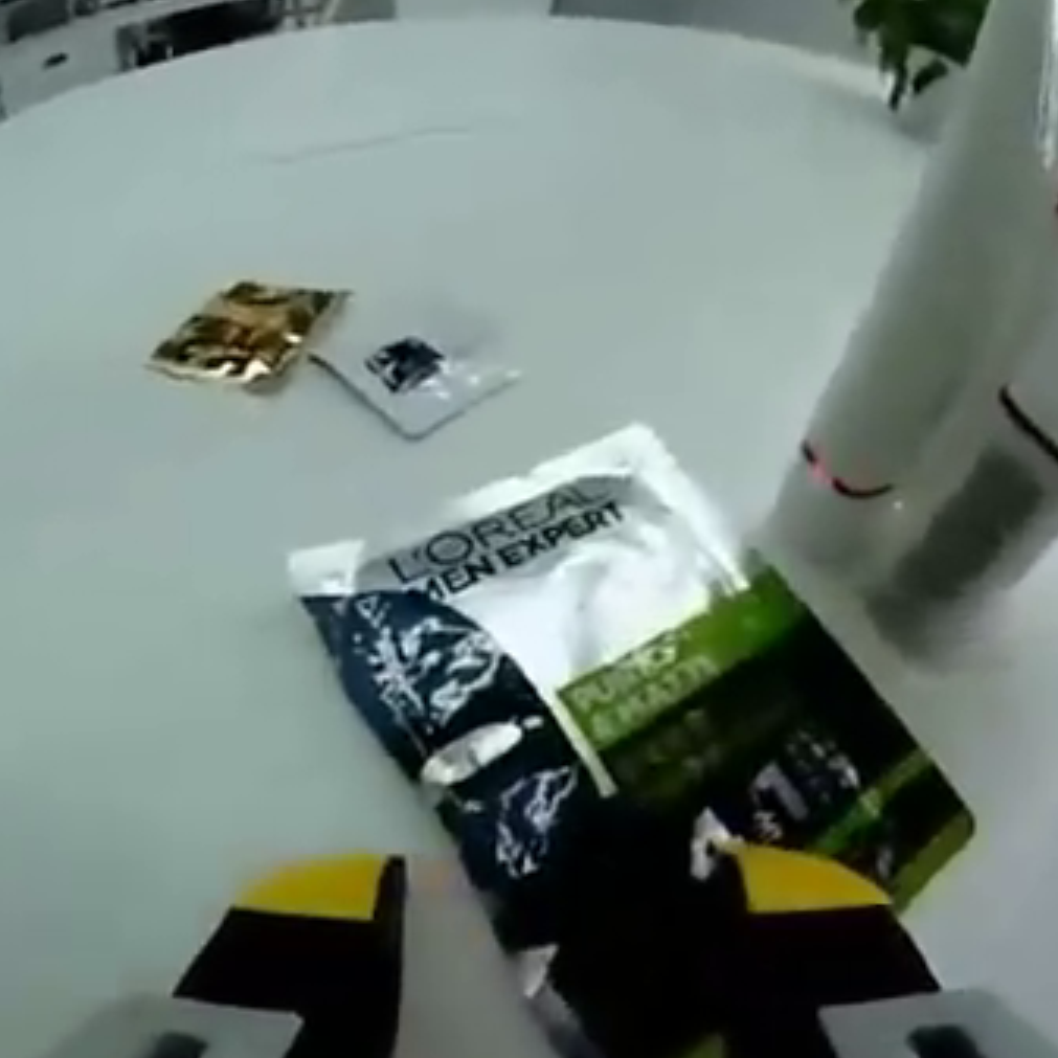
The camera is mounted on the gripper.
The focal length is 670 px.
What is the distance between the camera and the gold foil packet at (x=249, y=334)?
~23.2 cm
